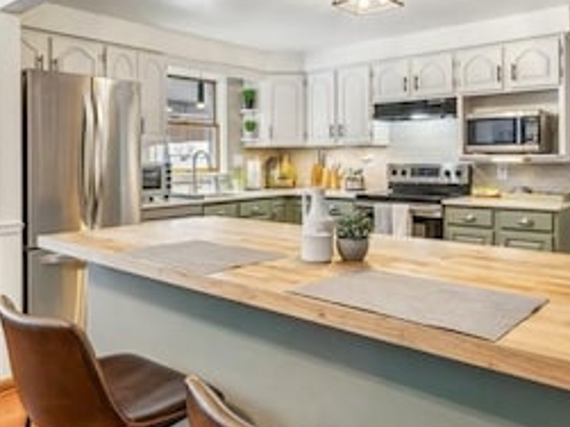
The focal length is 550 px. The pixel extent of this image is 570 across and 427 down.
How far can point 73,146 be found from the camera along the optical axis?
3312mm

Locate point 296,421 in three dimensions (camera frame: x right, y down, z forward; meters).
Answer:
(0.02, 0.57, 1.60)

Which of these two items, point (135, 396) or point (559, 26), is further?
point (559, 26)

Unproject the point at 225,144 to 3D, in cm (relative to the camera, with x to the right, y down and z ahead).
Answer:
(-62, -74, 551)

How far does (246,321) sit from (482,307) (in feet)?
2.44

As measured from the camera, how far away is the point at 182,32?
4617mm

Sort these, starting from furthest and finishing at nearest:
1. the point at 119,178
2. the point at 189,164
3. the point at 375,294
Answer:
the point at 189,164, the point at 119,178, the point at 375,294

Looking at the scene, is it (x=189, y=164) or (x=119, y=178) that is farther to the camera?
(x=189, y=164)

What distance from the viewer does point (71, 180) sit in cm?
331

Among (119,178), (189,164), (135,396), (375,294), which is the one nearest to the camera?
(375,294)

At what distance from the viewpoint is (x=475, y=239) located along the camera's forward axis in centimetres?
435

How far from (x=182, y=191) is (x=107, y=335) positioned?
2.99 meters

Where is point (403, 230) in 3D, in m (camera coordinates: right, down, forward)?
(0.96, 0.11, 4.61)

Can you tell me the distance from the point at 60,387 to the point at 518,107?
167 inches

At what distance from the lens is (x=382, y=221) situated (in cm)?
483

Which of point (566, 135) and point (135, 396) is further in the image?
point (566, 135)

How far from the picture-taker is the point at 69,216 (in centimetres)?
332

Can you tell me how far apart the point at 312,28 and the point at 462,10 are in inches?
47.8

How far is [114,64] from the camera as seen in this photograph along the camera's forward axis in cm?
412

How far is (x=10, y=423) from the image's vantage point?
2.76 meters

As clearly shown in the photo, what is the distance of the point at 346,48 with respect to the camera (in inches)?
210

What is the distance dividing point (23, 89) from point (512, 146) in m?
3.54

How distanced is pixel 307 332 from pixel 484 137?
11.3ft
